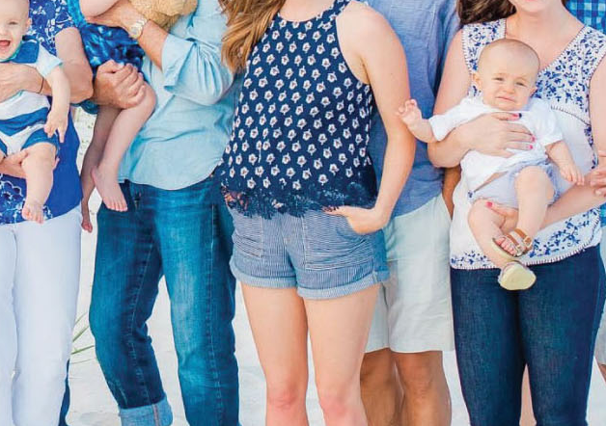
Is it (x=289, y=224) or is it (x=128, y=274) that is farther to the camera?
(x=128, y=274)

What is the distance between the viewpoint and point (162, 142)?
11.8 feet

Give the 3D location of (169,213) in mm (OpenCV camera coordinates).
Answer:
(-459, 2, 3633)

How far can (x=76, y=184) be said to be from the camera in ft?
11.4

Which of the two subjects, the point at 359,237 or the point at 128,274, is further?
the point at 128,274

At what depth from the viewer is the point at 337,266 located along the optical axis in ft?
10.6

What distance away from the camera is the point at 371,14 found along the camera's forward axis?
3.15 metres

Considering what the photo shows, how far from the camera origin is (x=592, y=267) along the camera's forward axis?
10.4ft

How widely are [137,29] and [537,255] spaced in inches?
57.3

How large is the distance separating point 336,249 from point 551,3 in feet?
3.13

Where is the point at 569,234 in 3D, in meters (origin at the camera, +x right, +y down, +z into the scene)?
(0.75, 0.06, 3.13)

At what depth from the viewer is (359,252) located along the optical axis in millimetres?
3239

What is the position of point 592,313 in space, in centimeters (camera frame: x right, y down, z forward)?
(83, 29, 319)

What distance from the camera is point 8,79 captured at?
3255 millimetres

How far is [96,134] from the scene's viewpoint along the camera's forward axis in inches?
145

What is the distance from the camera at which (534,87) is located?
3.07 m

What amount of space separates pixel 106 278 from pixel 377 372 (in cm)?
104

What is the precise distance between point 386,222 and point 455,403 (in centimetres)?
237

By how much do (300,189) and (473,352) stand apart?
69 cm

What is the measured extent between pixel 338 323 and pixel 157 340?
2.93m

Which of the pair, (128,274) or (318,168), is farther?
(128,274)
